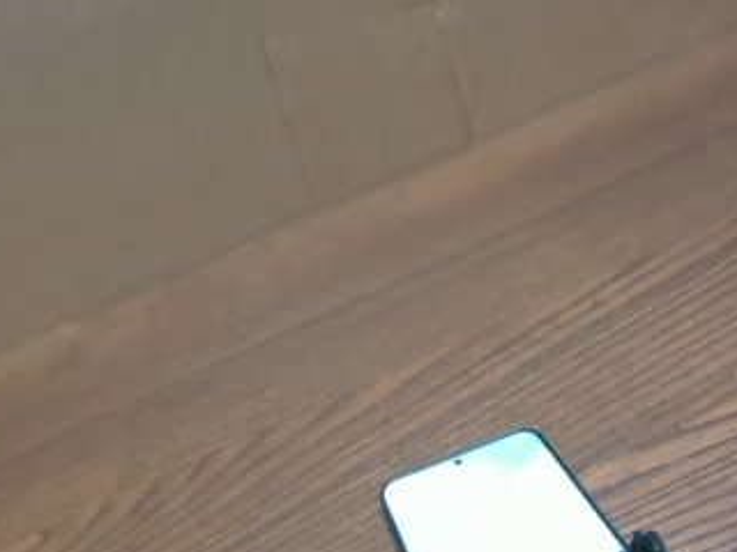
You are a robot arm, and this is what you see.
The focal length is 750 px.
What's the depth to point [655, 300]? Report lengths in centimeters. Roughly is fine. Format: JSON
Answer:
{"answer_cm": 42}
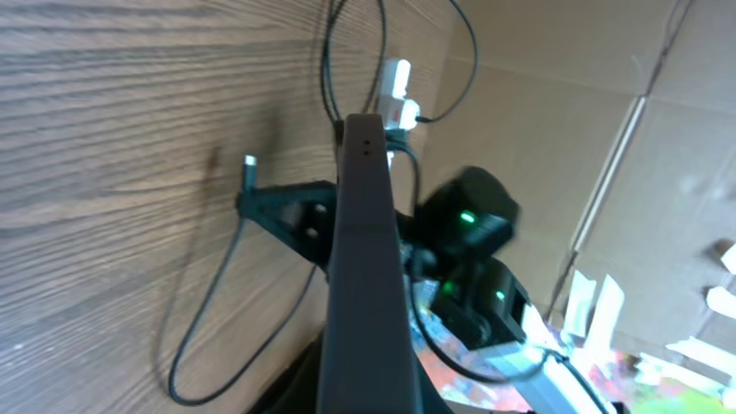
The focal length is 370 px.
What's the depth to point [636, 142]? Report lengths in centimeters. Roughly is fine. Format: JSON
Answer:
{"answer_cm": 83}
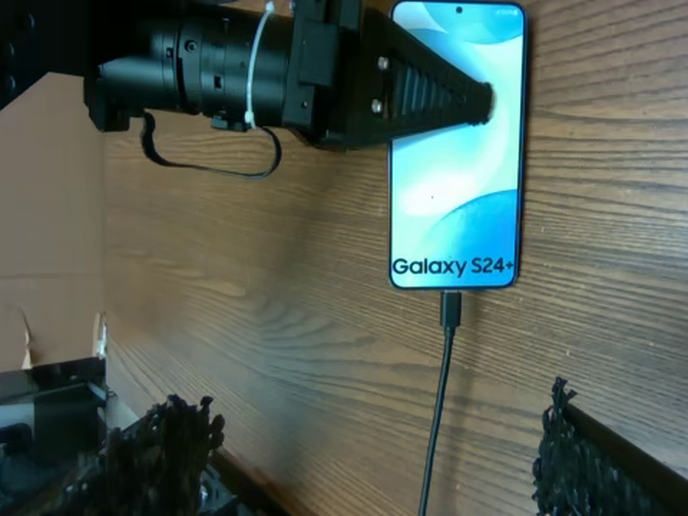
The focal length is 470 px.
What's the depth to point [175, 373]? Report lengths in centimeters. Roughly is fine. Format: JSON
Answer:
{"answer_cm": 64}
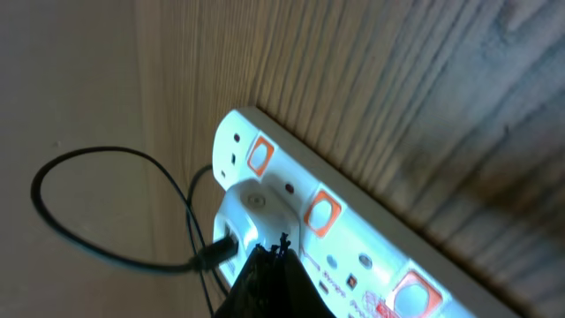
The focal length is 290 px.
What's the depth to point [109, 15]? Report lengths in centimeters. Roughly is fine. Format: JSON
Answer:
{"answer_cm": 34}
